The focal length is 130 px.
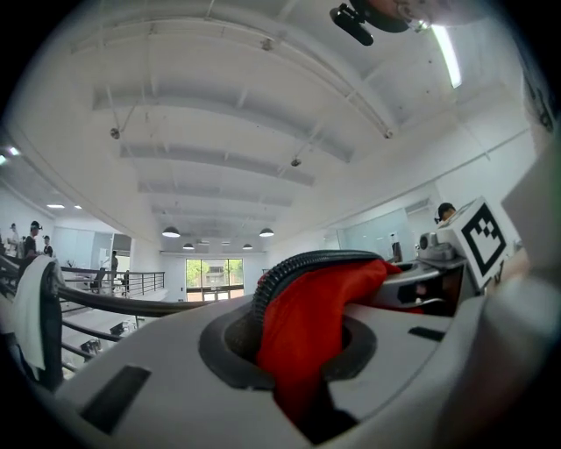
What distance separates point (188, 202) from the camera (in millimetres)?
4318

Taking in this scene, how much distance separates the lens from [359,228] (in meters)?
4.979

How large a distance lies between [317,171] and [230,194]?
3085mm

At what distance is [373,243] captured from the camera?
445.4 centimetres

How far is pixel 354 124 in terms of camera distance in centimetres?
224.3

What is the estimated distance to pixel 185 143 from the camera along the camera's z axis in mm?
2364

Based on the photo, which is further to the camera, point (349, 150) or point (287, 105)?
point (349, 150)

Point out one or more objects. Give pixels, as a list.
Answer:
- black ribbed strap [289, 272]

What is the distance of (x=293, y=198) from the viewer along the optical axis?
5370 mm

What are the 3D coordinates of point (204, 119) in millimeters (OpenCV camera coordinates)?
(-1530, -2035, 1956)

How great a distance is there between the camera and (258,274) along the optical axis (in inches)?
299.40

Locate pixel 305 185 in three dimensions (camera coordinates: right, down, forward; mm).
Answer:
(754, -1284, 4298)

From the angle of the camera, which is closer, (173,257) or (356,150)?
(356,150)

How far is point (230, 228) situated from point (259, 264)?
2832 mm

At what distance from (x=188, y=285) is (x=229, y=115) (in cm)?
824.0

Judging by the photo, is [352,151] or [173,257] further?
[173,257]

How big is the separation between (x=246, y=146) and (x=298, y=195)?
284.6 cm

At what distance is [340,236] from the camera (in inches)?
223.31
